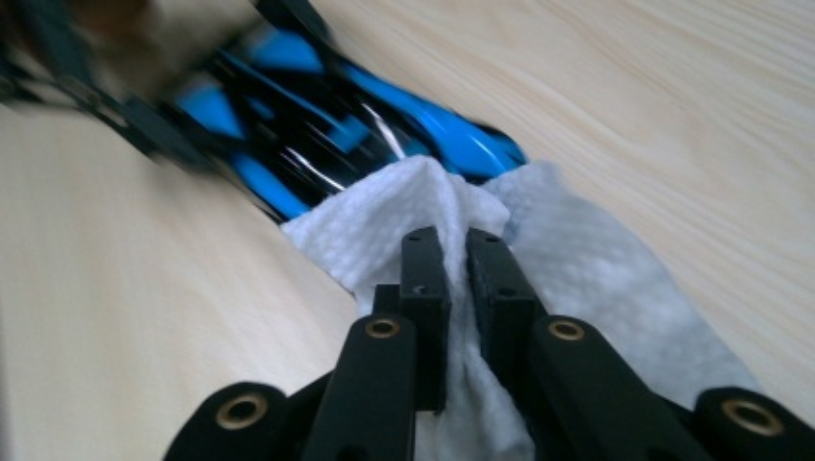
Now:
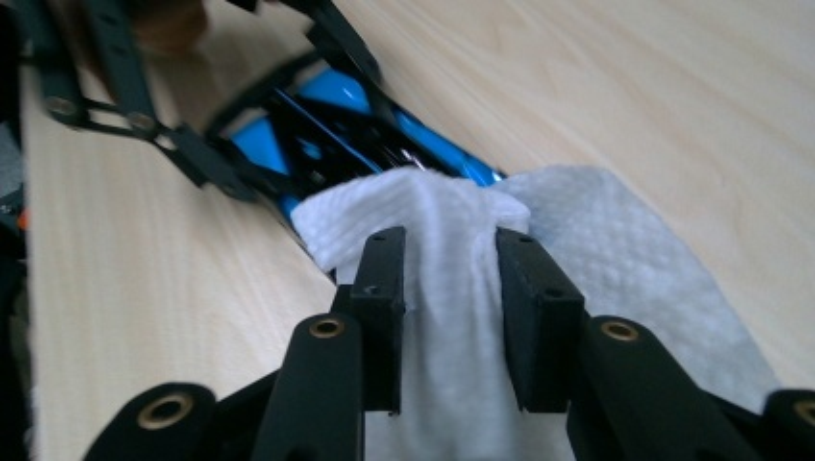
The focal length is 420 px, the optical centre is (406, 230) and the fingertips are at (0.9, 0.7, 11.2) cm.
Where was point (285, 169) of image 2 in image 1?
[240, 134]
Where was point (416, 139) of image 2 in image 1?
[368, 89]
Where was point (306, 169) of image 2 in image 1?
[260, 130]
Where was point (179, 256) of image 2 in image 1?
[139, 235]
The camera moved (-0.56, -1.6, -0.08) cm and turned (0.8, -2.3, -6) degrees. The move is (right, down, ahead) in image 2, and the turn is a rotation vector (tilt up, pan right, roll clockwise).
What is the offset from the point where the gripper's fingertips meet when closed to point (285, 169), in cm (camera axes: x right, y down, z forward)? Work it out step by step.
Same point in image 1: (240, 134)
Lens distortion: small
Without the rotation = (240, 134) rotated by (-0.8, 2.3, 6) degrees = (270, 126)
Parallax in y = 126 − 169 = -43 px
Pixels from centre = 126 − 230 = -104 px
Depth = (focal length × move down − pixels from centre × move ahead) ÷ parallax = (420 × (-1.6) − (-104) × (-0.08)) ÷ (-43) = (-672 − 8.32) ÷ (-43) = -680.32 ÷ (-43) = 15.8 cm
Right of the camera = (x − centre x) × depth ÷ focal length = (285 − 406) × 15.8 ÷ 420 = -4.6 cm
Down from the camera = (y − centre y) × depth ÷ focal length = (169 − 230) × 15.8 ÷ 420 = -2.3 cm
Offset = (right, down, depth) − fingertips = (-4.6, -2.3, 15.8) − (0.9, 0.7, 11.2) = (-5.5, -3.0, 4.6) cm
Between the fingers? no
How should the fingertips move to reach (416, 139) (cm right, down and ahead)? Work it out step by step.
Same point in image 1: (368, 89)
Lens distortion: small
Without the rotation = (368, 89) rotated by (-0.8, 2.3, 6) degrees = (400, 93)
Parallax in y = 93 − 139 = -46 px
Pixels from centre = 93 − 230 = -137 px
Depth = (focal length × move down − pixels from centre × move ahead) ÷ parallax = (420 × (-1.6) − (-137) × (-0.08)) ÷ (-46) = (-672 − 10.96) ÷ (-46) = -682.96 ÷ (-46) = 14.8 cm
Right of the camera = (x − centre x) × depth ÷ focal length = (416 − 406) × 14.8 ÷ 420 = 0.4 cm
Down from the camera = (y − centre y) × depth ÷ focal length = (139 − 230) × 14.8 ÷ 420 = -3.2 cm
Offset = (right, down, depth) − fingertips = (0.4, -3.2, 14.8) − (0.9, 0.7, 11.2) = (-0.5, -3.9, 3.6) cm
Between the fingers? no
